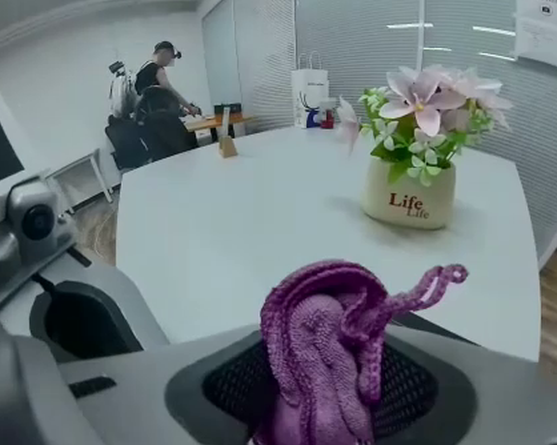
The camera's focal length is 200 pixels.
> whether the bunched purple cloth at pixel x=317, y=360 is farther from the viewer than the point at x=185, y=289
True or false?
False.
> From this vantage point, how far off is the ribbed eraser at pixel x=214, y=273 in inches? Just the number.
Not in frame.
